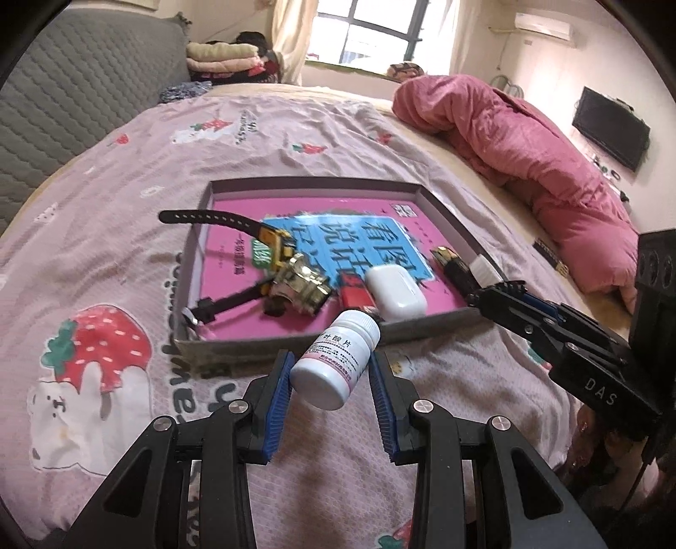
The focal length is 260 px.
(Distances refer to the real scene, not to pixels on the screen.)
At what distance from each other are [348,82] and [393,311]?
9.818 feet

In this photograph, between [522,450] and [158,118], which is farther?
[158,118]

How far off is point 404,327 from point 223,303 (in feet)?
0.422

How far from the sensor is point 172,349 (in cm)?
16.2

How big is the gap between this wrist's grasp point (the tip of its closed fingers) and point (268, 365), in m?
0.063

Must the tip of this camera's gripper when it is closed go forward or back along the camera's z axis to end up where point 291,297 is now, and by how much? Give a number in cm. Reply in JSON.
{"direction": "forward", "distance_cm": 5.1}

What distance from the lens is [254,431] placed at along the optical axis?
0.070 metres

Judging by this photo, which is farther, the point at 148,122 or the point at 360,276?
the point at 148,122

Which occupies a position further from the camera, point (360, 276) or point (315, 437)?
point (360, 276)

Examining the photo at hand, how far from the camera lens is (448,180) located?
1.472 feet

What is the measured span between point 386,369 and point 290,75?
2.627 m

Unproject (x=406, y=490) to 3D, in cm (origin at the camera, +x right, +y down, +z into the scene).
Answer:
(4.8, 13.3, 13.0)

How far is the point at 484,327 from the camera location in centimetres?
23.7

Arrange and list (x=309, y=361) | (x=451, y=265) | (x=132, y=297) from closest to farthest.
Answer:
(x=309, y=361)
(x=132, y=297)
(x=451, y=265)

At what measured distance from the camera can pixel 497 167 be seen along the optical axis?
592mm

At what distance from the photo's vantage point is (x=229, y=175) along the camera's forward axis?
1.141 feet

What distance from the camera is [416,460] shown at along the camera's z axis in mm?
67

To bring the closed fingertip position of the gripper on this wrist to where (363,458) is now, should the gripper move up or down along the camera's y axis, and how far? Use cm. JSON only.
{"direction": "down", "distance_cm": 7.5}

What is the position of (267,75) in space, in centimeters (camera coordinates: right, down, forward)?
(-47.7, -152.5, 134.9)

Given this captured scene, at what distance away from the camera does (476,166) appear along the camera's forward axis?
676 mm

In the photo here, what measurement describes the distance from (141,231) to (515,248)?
1.688 ft

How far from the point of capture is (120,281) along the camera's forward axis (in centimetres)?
18.8

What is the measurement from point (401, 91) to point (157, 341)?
3.875 feet

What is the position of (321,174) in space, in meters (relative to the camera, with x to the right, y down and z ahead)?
(-0.020, -0.185, 0.391)

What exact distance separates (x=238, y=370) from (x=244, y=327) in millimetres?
35

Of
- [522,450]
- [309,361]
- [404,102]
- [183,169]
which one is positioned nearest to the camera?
[522,450]

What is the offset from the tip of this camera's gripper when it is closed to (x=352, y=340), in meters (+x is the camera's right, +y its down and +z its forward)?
(0.008, -0.012, -0.016)
